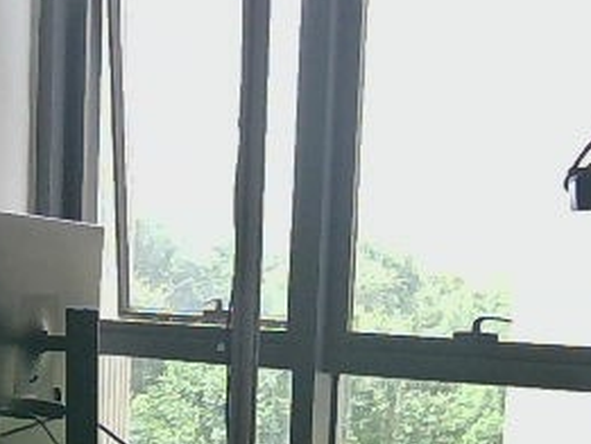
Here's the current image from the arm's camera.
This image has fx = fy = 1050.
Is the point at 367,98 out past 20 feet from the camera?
no
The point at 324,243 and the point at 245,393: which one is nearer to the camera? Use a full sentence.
Comparing how far the point at 324,243 and the point at 245,393 are from the camera, the nearer is the point at 245,393.
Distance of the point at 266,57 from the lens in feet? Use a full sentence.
The photo places the point at 266,57 at a depth of 4.8 feet.
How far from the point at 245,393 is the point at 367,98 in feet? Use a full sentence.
The direct distance between the point at 367,98 and the point at 245,393 works out to 5.1 feet.
